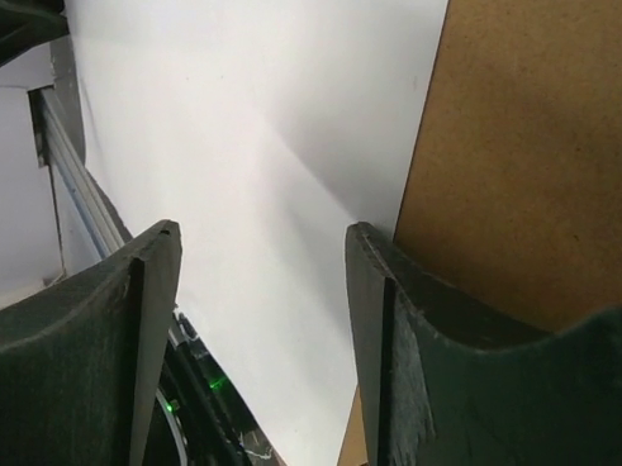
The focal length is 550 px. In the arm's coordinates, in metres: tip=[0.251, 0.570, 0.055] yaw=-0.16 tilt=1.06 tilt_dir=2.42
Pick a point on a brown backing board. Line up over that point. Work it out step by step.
Brown backing board: pixel (617, 177)
Spot straight below the gripper: (337, 207)
Offset right in the picture ≈ 0.074 m
Offset up in the picture ≈ 0.035 m
Picture right, in the arm's axes = (cos(yaw), sin(yaw)) = (cos(-0.16), sin(-0.16)) = (0.987, -0.159)
Picture up, in the arm's axes = (-sin(yaw), cos(yaw)) = (0.159, 0.987)
Move = offset right × picture right + offset up × picture up = 0.074 × (0.987, -0.159) + 0.035 × (0.159, 0.987) = (0.079, 0.023) m
New position = tip + move = (0.251, 0.570) + (0.079, 0.023) = (0.330, 0.593) m
Length of the move = √(0.079² + 0.023²) = 0.082 m
Lined up before the move (within 0.02 m)? 0.082 ≥ 0.02, so no
